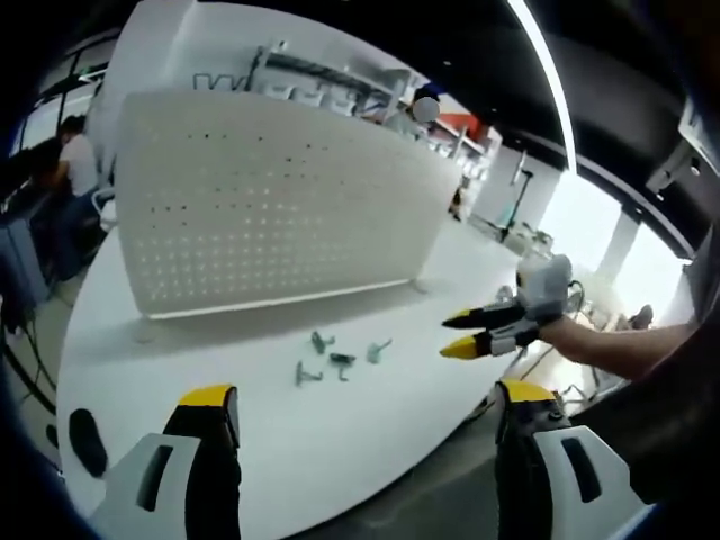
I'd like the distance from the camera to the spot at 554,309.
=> Around 22.7 cm.
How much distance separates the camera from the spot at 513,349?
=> Around 24.2 cm.
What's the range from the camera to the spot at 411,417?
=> Around 32.9 cm.
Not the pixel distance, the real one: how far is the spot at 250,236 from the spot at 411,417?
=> Around 38.9 cm.
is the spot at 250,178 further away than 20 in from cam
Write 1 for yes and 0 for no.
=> 0
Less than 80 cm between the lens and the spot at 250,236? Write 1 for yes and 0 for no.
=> 1
